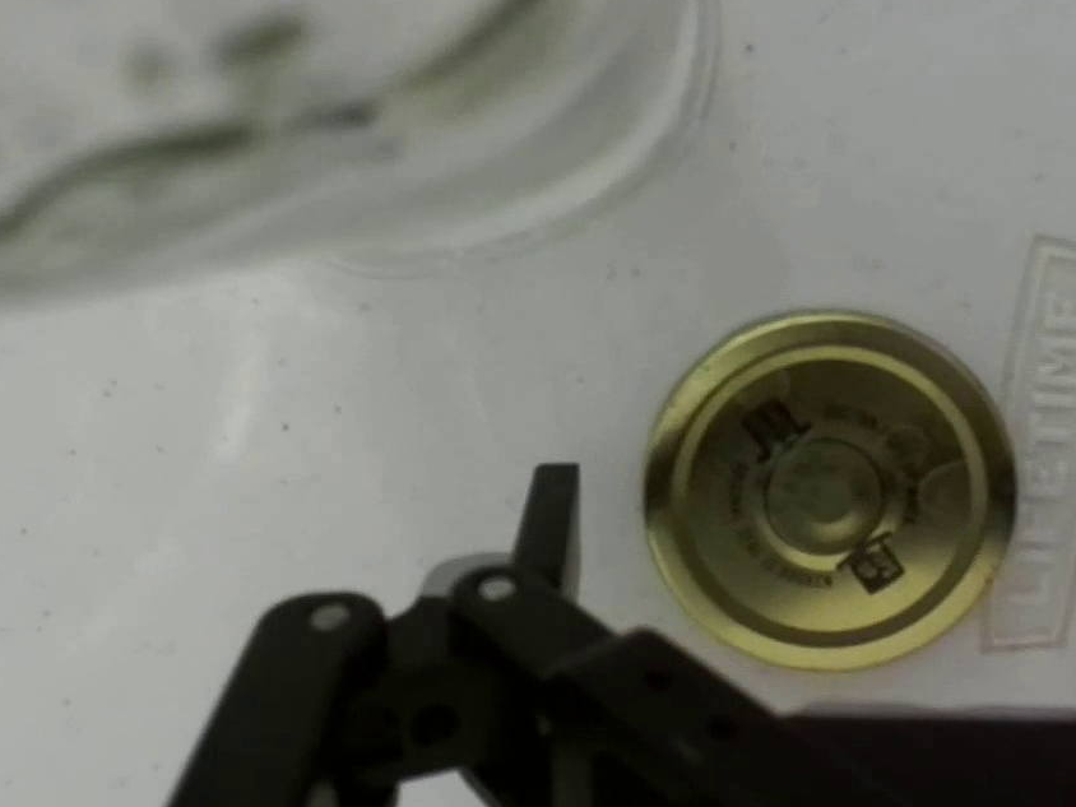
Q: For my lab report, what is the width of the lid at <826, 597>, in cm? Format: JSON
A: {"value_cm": 6.7}
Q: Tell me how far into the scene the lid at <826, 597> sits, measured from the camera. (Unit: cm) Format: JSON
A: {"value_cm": 17.2}
